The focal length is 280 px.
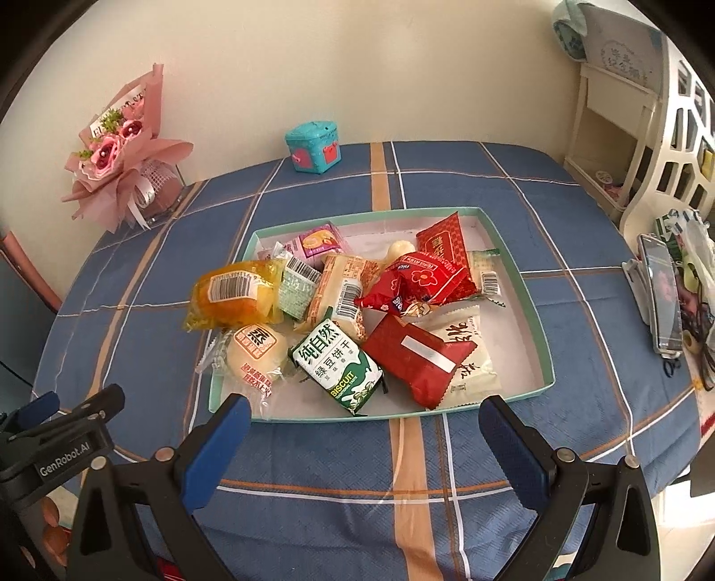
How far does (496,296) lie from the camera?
24.4 cm

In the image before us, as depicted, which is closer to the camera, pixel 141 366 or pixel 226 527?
pixel 226 527

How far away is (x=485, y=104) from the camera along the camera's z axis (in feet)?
1.351

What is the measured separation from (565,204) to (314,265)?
0.424 metres

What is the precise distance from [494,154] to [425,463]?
56.4 centimetres

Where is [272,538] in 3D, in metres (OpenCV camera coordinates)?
(-0.072, 0.179, 0.158)

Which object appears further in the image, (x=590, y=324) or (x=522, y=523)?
(x=590, y=324)

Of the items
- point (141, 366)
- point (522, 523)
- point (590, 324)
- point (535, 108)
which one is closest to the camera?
point (522, 523)

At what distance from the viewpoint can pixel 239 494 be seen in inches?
7.07

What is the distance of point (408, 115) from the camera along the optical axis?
454 millimetres

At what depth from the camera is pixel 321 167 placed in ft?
1.444

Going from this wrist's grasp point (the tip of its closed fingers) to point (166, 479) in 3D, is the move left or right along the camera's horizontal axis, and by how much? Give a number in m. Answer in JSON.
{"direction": "left", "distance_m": 0.055}

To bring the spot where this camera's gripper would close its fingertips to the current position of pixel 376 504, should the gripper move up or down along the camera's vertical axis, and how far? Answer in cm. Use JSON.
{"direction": "down", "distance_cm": 10.4}

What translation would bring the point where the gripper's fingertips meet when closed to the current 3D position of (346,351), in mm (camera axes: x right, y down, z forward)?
(-12, -9, 72)

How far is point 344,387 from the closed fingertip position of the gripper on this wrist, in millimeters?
69

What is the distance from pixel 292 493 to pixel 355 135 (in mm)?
612

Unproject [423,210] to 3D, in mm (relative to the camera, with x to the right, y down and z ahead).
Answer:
(74, -126, 310)

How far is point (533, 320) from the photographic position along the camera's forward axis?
21.7cm

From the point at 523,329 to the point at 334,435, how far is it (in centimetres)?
19.7

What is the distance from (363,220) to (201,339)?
0.239m

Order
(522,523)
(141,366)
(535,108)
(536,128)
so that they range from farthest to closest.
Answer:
(536,128), (535,108), (141,366), (522,523)

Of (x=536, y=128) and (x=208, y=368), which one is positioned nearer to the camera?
(x=208, y=368)

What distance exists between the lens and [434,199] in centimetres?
36.4

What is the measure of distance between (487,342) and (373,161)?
15.38 inches

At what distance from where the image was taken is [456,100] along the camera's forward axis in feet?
1.361

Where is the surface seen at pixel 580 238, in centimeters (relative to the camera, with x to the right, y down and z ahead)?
(32.3, -11.3, 30.0)

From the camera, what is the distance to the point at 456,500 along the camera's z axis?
163 mm
